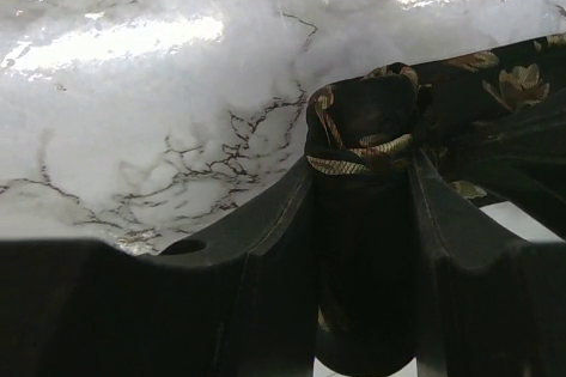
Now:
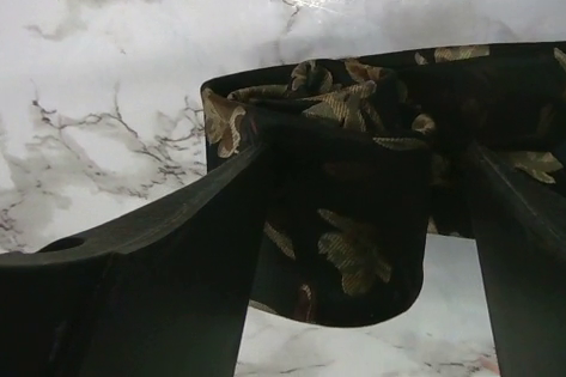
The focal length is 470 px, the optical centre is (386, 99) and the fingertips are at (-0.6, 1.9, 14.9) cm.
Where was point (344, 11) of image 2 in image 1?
[363, 30]
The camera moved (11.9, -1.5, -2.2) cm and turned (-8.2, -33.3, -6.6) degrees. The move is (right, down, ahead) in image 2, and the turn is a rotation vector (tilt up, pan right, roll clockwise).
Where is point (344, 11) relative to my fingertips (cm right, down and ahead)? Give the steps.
In image 1: (363, 30)
Lens distortion: small
With the camera's turn undone = (363, 30) rotated by (8.2, 33.3, 6.6) degrees = (683, -45)
Shift in x = 683 − 344 = 339 px
Pixels from centre = 683 − 386 = 297 px
Depth = (focal length × move right − pixels from centre × move ahead) ÷ shift = (470 × 11.9 − 297 × (-2.2)) ÷ 339 = (5593 − (-653.4)) ÷ 339 = 6246.4 ÷ 339 = 18.4 cm
Right of the camera = (x − centre x) × depth ÷ focal length = (344 − 386) × 18.4 ÷ 470 = -1.6 cm
Down from the camera = (y − centre y) × depth ÷ focal length = (11 − 99) × 18.4 ÷ 470 = -3.4 cm
From the fingertips = (right, down, depth) − fingertips = (-1.6, -3.4, 18.4) − (-0.6, 1.9, 14.9) = (-1.0, -5.3, 3.5) cm
Between the fingers? no
